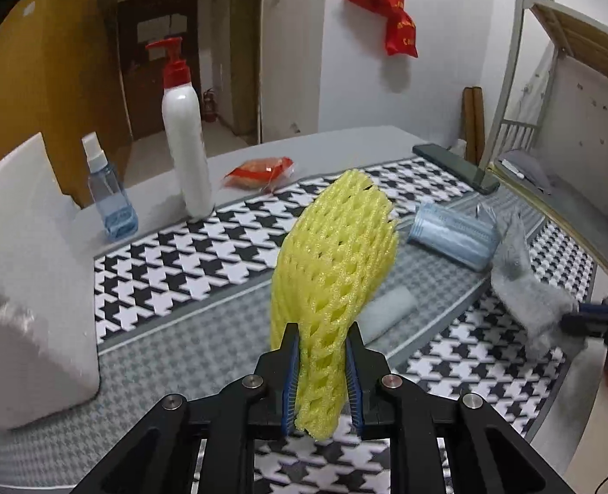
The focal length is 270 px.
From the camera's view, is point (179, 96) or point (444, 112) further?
point (444, 112)

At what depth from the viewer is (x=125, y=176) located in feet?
6.83

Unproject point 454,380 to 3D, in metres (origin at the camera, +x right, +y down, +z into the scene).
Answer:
(0.107, 0.094, 0.151)

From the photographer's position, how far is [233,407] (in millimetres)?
63

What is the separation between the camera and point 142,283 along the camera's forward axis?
21.7 cm

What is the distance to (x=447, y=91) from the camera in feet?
5.02

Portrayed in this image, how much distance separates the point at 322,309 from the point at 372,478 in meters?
0.11

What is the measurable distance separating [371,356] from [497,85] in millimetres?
2552

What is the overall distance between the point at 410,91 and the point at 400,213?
5.127ft

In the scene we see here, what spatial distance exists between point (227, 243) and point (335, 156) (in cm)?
24.0

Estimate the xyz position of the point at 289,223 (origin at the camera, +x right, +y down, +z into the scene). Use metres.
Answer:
(-0.016, -0.024, 0.278)

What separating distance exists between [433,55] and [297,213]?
179.1 cm

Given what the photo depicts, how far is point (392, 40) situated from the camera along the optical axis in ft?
3.45

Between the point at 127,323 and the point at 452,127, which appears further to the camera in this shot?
the point at 452,127

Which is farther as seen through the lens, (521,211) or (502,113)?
(502,113)

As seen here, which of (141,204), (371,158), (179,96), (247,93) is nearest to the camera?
(179,96)

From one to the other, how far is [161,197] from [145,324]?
202 mm

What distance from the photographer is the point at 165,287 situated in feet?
0.70

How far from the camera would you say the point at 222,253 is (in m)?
0.25

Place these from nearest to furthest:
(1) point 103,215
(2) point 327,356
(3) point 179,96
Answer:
(2) point 327,356 < (3) point 179,96 < (1) point 103,215

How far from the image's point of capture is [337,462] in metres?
0.12

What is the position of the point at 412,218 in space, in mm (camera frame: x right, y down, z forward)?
(125, -34, 290)

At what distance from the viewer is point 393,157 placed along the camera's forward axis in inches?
16.49
